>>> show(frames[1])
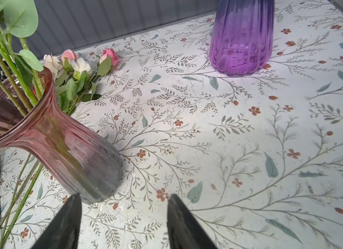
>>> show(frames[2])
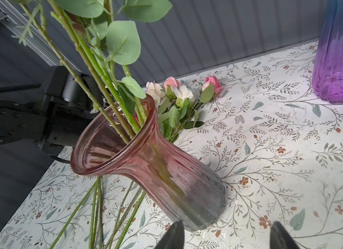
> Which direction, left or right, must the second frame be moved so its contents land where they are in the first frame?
left
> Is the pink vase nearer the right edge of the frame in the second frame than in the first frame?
yes
